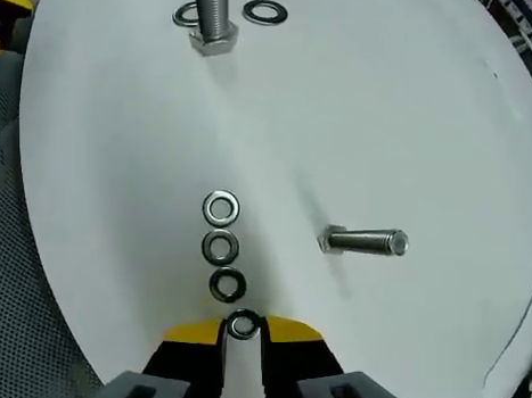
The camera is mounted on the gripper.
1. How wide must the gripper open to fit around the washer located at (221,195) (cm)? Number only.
1.9
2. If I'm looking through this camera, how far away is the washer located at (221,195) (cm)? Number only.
12.9
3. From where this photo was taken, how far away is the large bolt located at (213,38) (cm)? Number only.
12.5
